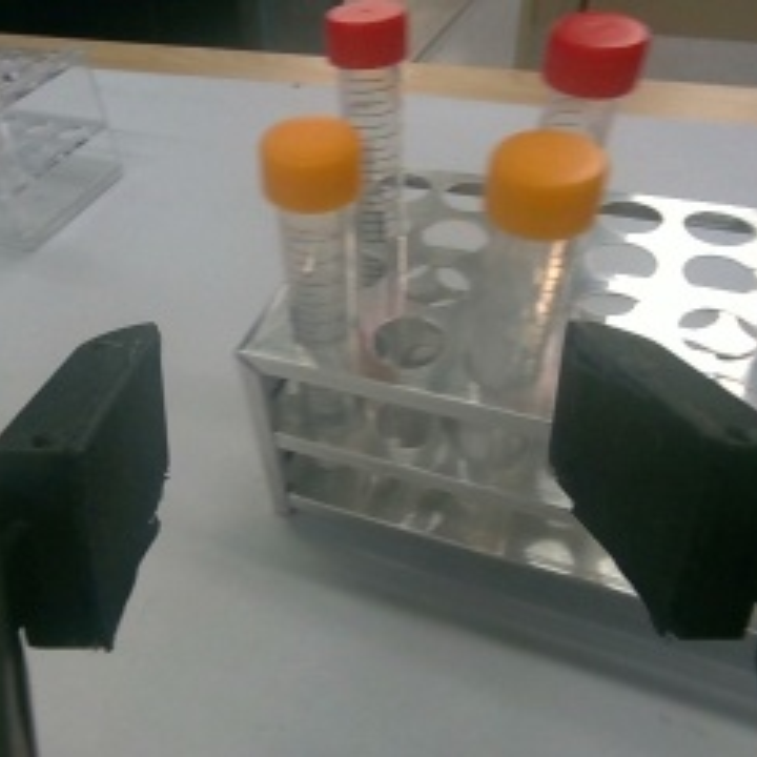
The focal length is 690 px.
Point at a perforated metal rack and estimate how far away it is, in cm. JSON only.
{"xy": [411, 455], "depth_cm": 18.3}
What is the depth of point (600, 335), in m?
0.094
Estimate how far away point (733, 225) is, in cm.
19.6
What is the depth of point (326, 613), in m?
0.201
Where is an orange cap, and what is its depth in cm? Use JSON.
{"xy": [547, 165], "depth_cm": 11.9}
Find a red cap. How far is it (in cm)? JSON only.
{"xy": [597, 39], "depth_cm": 14.3}
